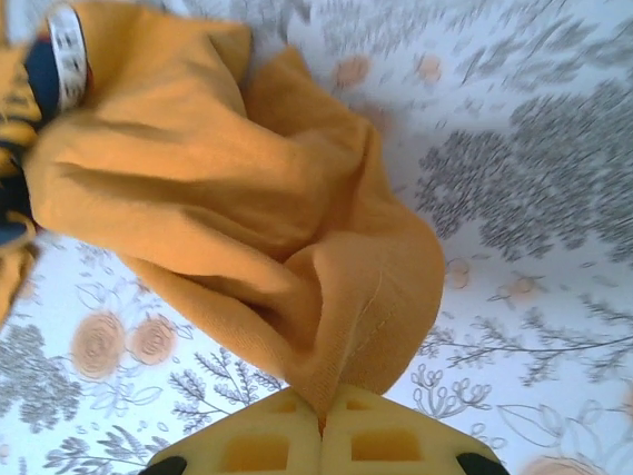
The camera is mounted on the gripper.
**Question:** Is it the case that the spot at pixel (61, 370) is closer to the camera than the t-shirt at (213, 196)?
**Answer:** no

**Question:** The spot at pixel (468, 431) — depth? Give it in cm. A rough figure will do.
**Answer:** 19 centimetres

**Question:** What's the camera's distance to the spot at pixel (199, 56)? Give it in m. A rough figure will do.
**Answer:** 0.21 metres

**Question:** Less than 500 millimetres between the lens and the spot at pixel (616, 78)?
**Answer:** yes

